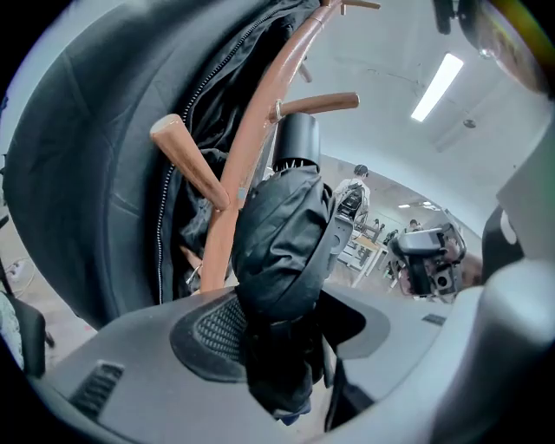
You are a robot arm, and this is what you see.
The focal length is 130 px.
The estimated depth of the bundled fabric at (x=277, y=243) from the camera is 81 mm.
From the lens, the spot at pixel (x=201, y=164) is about 76 mm away.
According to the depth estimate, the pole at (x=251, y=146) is 119 mm from the camera.
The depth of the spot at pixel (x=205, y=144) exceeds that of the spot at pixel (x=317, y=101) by 28 mm.
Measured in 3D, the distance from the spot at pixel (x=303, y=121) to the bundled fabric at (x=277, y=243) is 113 mm.
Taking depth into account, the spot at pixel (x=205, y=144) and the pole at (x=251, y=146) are 60 mm apart.
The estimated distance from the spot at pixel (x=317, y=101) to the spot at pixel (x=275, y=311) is 186 mm.
